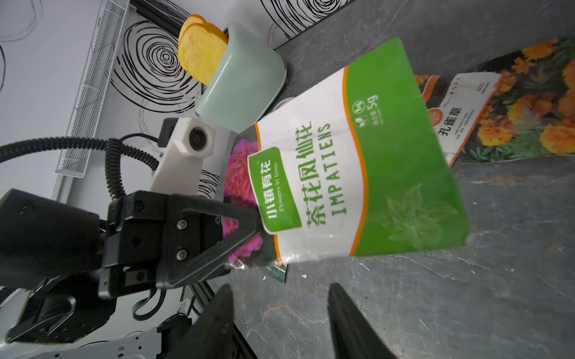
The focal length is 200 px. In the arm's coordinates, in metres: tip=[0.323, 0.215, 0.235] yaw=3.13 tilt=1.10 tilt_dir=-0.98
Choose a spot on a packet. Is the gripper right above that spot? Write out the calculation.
Packet: pixel (354, 186)
Spot straight below the gripper: (425, 275)
Error right in the image ≈ 0.027 m, after correcting for the viewing angle (in raw pixels, the point is left of the landing spot)
Error up in the image ≈ 0.050 m
Image right, in the arm's axes = (cos(yaw), sin(yaw)) = (cos(3.13), sin(3.13)) = (-1.000, 0.012)
Image up, in the arm's axes = (-sin(yaw), cos(yaw)) = (-0.012, -1.000)
Move = error right × image right + error up × image up = 0.027 × (-1.000, 0.012) + 0.050 × (-0.012, -1.000) = (-0.028, -0.050) m
New position = tip + move = (0.323, 0.215) + (-0.028, -0.050) = (0.295, 0.165) m
Distance to move = √((-0.028)² + (-0.050)²) = 0.057 m
Lined up (within 0.02 m)? 0.057 ≥ 0.02, so no
